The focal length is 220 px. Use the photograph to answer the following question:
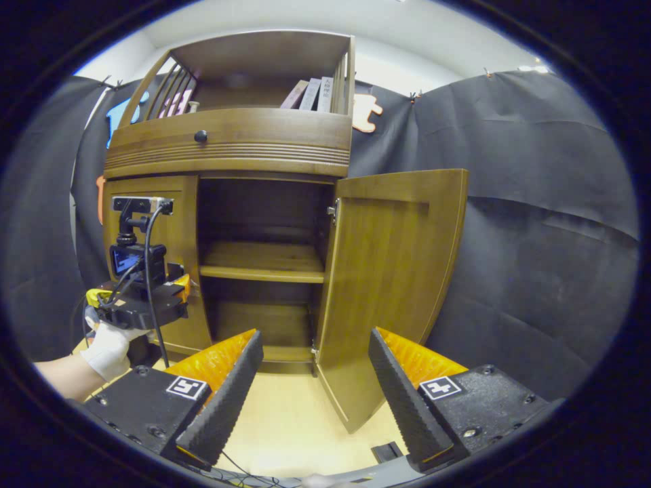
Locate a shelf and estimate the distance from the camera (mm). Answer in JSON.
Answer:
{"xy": [262, 264], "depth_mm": 484}

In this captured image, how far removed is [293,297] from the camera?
2.682 ft

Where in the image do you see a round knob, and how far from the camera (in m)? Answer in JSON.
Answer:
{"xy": [200, 136], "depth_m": 0.303}

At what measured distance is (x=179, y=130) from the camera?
0.978 ft

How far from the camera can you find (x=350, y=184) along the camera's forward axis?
0.345 m

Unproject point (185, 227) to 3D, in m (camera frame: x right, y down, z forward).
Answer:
(-0.278, -0.040, 0.365)

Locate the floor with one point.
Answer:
(286,420)

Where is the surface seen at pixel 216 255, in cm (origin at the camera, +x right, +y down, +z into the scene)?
(-28.0, 3.4, 50.7)

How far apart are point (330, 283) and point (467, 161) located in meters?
0.788

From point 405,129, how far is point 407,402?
128.8 centimetres

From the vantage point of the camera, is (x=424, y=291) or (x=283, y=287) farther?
(x=283, y=287)

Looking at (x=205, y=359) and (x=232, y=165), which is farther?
(x=232, y=165)

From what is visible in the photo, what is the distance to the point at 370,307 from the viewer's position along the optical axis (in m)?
0.281

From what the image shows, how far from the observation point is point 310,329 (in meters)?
0.656

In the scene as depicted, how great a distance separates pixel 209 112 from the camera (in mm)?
304

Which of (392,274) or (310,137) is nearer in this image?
(392,274)

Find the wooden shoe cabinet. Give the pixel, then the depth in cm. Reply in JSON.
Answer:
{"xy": [232, 146], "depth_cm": 33.4}

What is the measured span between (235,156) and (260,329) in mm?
574

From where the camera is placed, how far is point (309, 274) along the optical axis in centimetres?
45.5

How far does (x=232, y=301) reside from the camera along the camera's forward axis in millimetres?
769

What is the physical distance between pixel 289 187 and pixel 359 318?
1.913 ft
